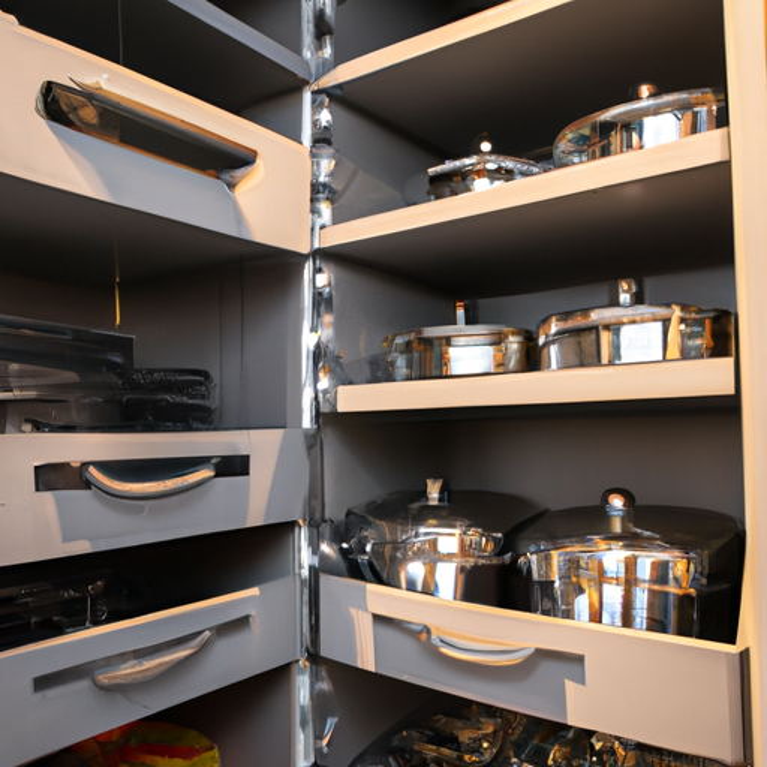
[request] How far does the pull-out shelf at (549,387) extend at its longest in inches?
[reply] 17.6
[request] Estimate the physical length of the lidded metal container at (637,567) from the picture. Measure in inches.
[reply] 9.9
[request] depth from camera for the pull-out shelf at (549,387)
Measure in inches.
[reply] 47.2
